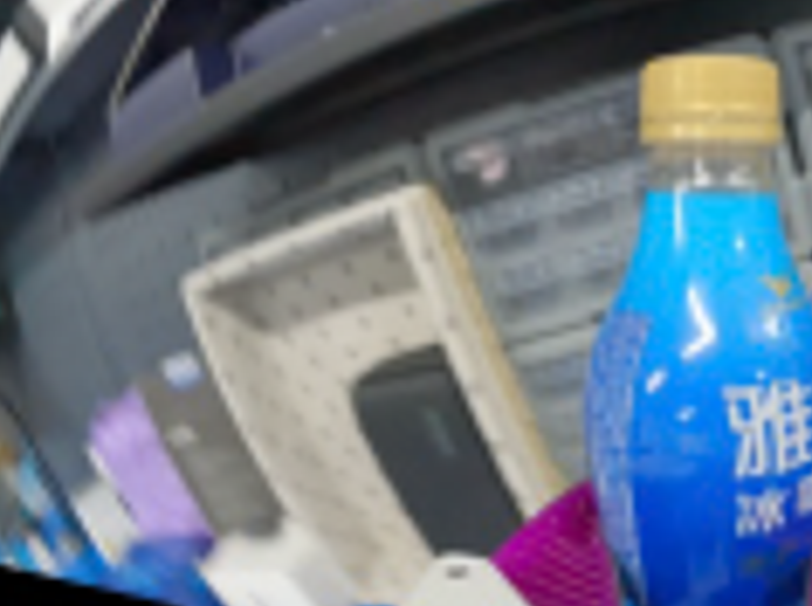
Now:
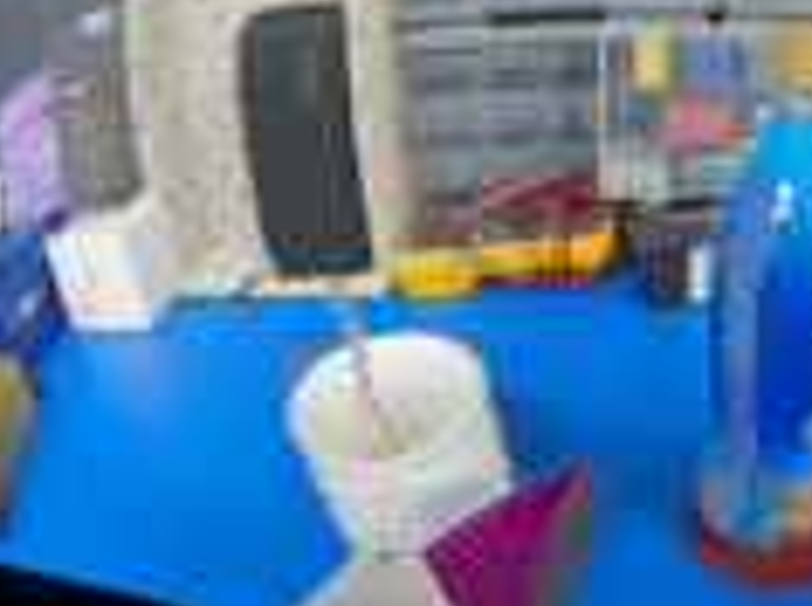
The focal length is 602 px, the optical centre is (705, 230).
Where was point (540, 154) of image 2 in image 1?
hidden
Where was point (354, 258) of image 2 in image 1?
hidden
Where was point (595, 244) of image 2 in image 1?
hidden
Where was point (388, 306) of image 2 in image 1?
hidden
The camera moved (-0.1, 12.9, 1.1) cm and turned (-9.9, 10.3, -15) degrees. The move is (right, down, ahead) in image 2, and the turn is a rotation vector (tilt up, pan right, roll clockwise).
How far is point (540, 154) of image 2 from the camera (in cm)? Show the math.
In image 1: hidden, so can't triangulate
Estimated depth ≈ 51.4 cm
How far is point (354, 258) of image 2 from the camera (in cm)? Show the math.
In image 1: hidden, so can't triangulate
Estimated depth ≈ 42.4 cm
